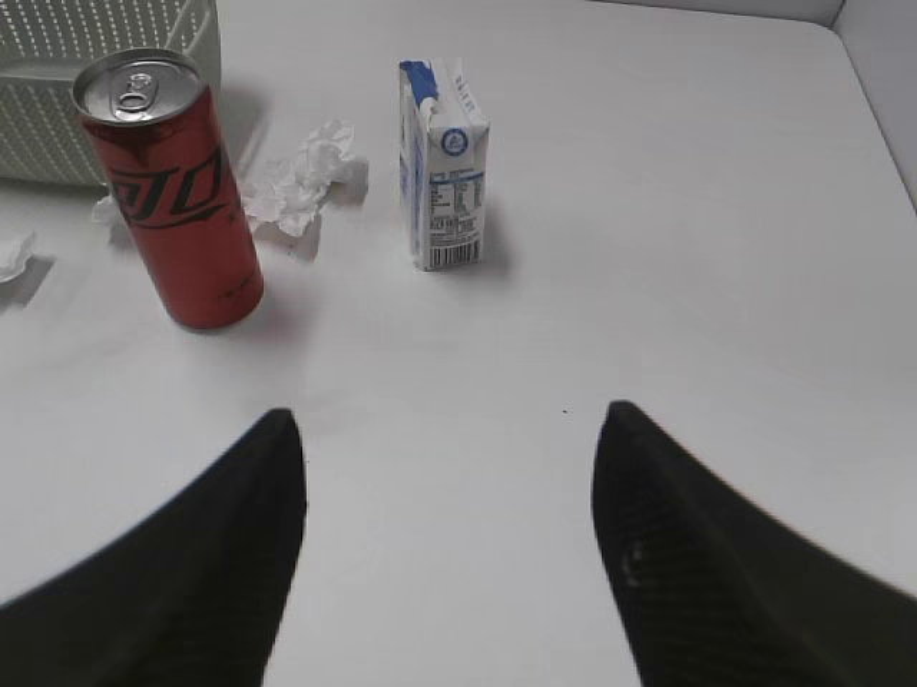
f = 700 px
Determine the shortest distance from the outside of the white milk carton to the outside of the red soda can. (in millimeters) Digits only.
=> 86
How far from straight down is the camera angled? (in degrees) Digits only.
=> 37
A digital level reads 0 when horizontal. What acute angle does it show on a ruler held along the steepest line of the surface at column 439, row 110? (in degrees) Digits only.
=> 8
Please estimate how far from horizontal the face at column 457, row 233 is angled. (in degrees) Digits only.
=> 85
